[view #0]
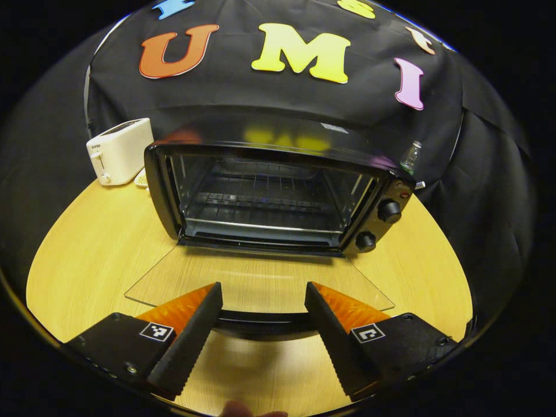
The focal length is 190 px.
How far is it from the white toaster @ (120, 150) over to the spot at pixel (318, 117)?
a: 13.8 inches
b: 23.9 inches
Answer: b
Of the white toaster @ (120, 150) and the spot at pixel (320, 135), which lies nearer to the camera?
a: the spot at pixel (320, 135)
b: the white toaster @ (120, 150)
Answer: a
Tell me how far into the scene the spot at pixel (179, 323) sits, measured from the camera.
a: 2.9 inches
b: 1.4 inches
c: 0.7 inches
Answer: a
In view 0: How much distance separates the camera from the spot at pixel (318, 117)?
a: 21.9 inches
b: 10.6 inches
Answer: a
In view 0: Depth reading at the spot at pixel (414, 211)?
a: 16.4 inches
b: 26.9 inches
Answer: a
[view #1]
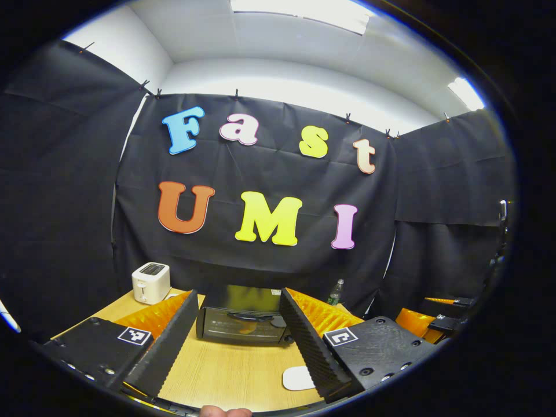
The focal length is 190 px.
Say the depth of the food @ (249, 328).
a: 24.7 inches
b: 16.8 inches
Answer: b
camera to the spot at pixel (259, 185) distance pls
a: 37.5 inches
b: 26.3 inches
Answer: a
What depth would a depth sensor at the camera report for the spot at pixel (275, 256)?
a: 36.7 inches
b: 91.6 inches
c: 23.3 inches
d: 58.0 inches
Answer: a
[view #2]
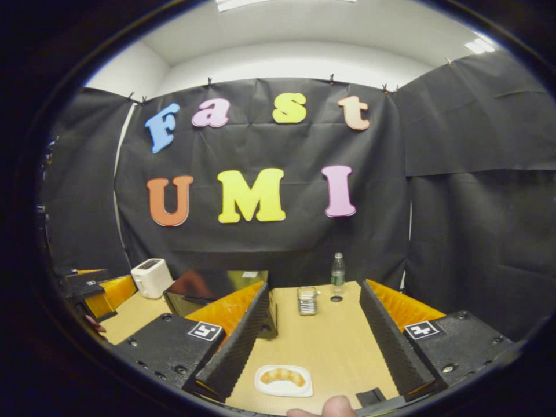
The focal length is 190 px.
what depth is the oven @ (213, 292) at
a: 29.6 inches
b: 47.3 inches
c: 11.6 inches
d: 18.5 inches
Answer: d
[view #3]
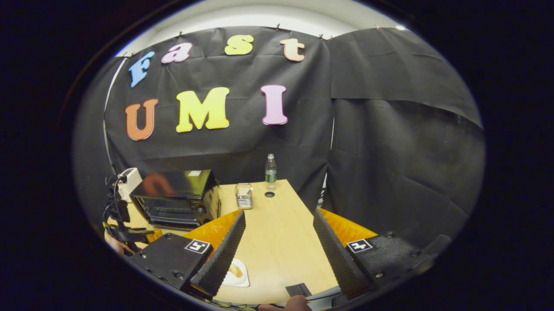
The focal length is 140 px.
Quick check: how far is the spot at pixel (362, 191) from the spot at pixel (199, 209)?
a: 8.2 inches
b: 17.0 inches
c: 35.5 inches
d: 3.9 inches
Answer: c
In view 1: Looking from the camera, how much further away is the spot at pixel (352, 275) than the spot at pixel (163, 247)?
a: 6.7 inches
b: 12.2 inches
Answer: a
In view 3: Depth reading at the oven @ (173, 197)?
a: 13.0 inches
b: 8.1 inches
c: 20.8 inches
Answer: a
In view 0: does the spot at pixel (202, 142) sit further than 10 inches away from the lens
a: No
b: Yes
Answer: a
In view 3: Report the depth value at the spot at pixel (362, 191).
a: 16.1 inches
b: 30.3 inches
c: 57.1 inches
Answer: b
